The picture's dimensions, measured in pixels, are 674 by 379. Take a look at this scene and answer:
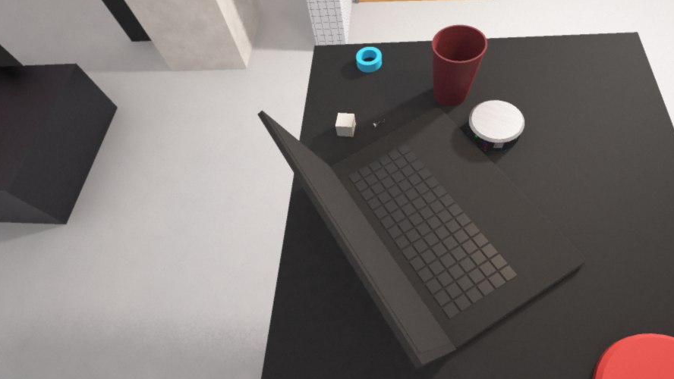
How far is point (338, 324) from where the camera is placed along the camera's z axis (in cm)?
55.0

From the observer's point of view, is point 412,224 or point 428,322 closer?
point 428,322

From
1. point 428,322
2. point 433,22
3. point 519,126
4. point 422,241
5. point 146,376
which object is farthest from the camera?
point 433,22

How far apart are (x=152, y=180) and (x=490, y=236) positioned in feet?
4.43

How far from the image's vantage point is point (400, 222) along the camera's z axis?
1.958 feet

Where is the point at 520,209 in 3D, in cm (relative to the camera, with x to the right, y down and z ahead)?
(26.9, 3.0, 58.2)

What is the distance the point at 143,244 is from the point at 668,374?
142.9 centimetres

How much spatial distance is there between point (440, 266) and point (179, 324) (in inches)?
39.41

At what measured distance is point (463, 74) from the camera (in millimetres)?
622

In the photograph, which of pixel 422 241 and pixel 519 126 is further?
pixel 519 126

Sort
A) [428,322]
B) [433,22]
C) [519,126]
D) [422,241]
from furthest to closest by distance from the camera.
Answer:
[433,22], [519,126], [422,241], [428,322]

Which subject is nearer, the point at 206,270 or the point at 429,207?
the point at 429,207

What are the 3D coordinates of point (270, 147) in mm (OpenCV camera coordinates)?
(-257, -163, 1537)

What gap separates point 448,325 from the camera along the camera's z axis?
0.52 metres

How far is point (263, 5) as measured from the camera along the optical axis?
1956 millimetres

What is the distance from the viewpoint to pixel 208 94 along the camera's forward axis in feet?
5.63

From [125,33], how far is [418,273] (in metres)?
2.07

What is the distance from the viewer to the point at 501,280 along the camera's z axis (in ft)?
1.76

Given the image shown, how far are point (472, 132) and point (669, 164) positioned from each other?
0.952 ft

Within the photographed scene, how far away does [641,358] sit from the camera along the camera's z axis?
46.9cm

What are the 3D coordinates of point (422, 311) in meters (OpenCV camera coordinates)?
(0.103, 0.148, 0.478)

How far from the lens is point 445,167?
0.63 meters

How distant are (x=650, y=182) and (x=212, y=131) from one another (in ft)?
4.70
